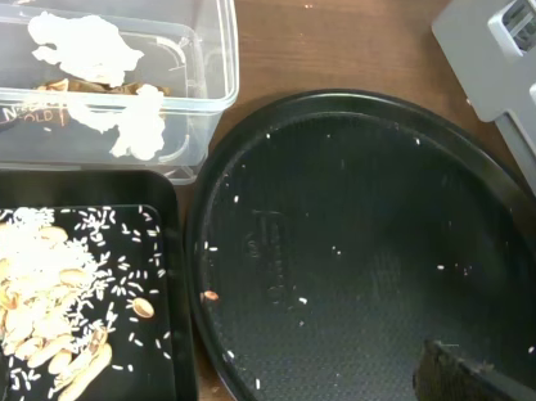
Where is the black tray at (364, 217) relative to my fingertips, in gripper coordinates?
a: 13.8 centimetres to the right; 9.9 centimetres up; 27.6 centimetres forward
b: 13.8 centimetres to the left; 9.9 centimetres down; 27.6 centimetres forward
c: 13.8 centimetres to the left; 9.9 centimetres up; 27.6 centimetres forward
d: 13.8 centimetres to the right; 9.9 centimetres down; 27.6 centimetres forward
d
